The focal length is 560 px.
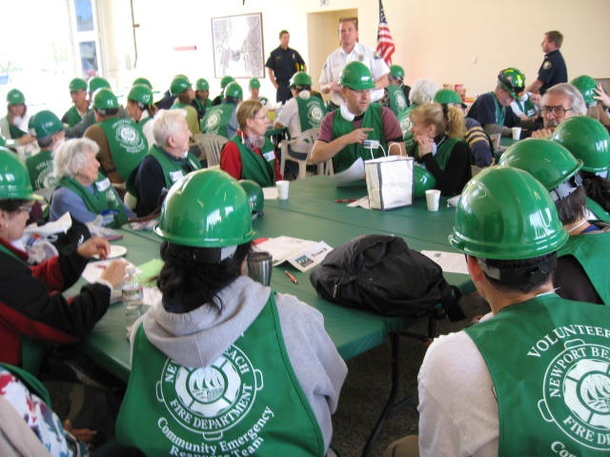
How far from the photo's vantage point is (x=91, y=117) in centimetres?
692

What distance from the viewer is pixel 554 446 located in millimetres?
1085

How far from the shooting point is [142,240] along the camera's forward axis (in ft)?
9.70

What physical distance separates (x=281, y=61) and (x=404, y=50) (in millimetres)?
2315

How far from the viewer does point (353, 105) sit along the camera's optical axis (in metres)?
4.15

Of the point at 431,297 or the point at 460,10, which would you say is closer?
the point at 431,297

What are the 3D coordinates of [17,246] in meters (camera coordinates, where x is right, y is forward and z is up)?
(-1.06, 2.07, -0.07)

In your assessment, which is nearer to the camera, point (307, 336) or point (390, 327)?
point (307, 336)

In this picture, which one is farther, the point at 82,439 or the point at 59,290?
the point at 59,290

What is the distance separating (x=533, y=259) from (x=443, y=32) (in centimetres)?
895

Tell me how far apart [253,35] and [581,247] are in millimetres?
11710

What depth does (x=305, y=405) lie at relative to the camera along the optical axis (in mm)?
1424

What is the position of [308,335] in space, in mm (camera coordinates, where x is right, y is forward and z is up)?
(9, 1487, -285)

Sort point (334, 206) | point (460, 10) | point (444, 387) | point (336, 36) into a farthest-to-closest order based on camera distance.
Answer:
1. point (336, 36)
2. point (460, 10)
3. point (334, 206)
4. point (444, 387)

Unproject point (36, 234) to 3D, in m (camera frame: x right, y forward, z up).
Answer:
(-1.22, 2.54, -0.03)

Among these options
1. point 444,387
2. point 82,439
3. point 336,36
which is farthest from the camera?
point 336,36

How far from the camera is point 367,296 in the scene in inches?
77.7

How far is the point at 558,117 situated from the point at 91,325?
3407 mm

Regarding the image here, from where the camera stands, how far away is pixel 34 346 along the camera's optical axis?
77.1 inches

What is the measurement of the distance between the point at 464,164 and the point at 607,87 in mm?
5665

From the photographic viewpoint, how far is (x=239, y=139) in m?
4.09

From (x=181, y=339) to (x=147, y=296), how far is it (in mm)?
860

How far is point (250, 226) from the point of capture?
158 centimetres
